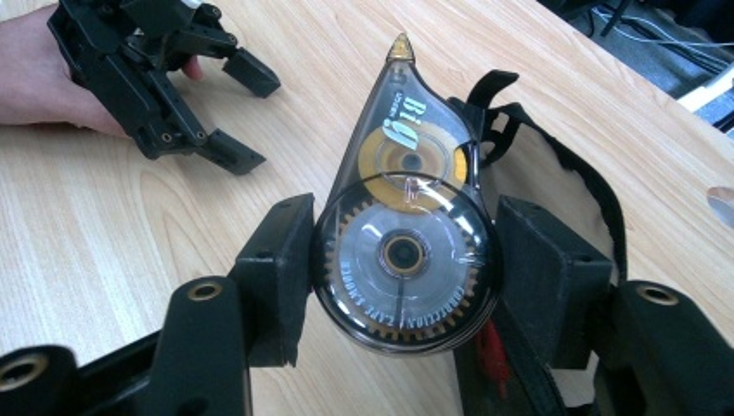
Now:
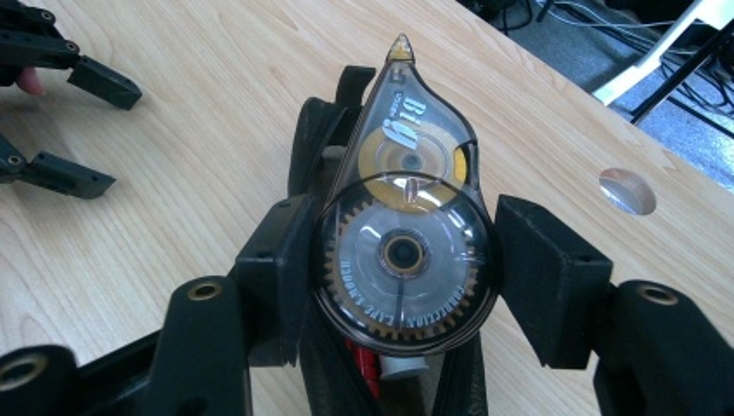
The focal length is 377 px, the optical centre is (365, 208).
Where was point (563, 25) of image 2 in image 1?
[627, 40]
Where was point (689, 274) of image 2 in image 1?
out of view
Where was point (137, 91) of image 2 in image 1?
[277, 81]
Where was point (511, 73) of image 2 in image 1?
[611, 86]
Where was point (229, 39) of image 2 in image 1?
[346, 38]
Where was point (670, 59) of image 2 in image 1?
out of view
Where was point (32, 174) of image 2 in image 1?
[206, 148]
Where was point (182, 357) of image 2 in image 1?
on the gripper
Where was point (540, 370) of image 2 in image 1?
hidden
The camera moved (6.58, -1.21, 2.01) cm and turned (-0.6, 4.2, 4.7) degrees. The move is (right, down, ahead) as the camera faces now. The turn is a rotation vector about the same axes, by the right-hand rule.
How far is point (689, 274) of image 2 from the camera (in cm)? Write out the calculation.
In image 1: out of view, so can't triangulate
Depth ≈ 28.0 cm
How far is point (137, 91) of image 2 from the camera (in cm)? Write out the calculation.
In image 1: (277, 81)
Lens distortion: small
With the camera's turn undone = (277, 81) rotated by (0.6, -4.2, -4.7) degrees = (236, 83)
Shift in x = 236 - 137 = 99 px
Pixels from centre = 236 - 365 = -129 px
Depth = (focal length × move right - pixels from centre × move ahead) / shift = (377 × 6.58 - (-129) × 2.01) / 99 = (2480.66 - (-259.29)) / 99 = 2739.95 / 99 = 27.7 cm
